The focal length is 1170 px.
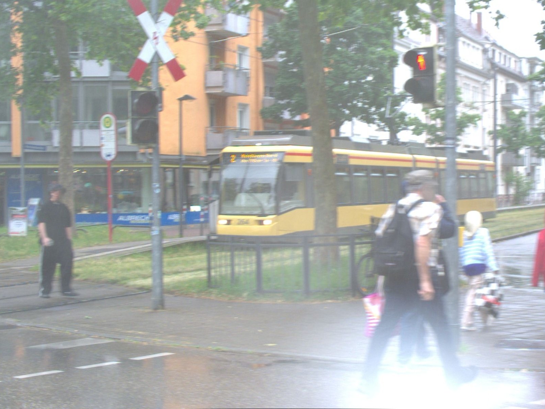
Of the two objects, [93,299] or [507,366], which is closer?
[507,366]

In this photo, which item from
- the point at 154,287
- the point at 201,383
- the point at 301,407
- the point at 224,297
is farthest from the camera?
the point at 154,287

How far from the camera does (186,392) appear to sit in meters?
9.52

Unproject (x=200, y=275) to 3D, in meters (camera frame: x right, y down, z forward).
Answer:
(-1.44, 1.40, 23.14)

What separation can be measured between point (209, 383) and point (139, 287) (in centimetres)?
1121

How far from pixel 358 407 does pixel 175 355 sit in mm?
3376

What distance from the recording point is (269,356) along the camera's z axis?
11729 millimetres

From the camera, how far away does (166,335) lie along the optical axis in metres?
13.4

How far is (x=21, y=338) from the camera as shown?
13.3 m

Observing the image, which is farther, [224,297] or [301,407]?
[224,297]

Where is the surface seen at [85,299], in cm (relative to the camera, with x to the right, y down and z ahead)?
(-300, 150, 1872)

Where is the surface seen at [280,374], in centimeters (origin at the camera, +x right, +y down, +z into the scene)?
(7, 148, 1027)

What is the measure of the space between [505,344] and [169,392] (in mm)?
4286

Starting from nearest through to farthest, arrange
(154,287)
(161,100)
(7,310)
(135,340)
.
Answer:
(135,340)
(7,310)
(154,287)
(161,100)

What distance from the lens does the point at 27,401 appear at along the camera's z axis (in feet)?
30.4

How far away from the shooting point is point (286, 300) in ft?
57.2

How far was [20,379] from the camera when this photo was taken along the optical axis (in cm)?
1033

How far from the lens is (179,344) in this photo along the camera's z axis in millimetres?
12720

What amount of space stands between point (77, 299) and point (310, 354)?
7.99 metres

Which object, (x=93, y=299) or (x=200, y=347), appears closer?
(x=200, y=347)

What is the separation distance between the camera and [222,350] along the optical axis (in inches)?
471

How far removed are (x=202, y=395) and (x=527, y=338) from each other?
4.79 m

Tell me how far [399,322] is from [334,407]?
80 cm
